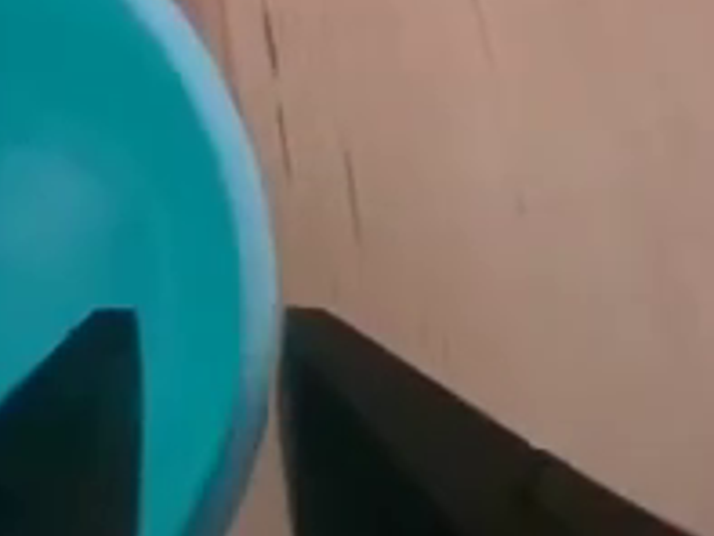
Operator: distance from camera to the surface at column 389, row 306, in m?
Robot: 0.190 m.
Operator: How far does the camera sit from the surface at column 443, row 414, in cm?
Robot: 8.6 cm.
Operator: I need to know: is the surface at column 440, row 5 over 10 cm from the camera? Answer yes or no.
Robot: Yes.
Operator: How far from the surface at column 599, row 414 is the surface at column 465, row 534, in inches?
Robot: 4.9 in.
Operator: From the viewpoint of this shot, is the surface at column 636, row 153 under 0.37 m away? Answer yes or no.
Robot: Yes.
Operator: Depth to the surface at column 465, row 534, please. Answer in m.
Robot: 0.072 m.
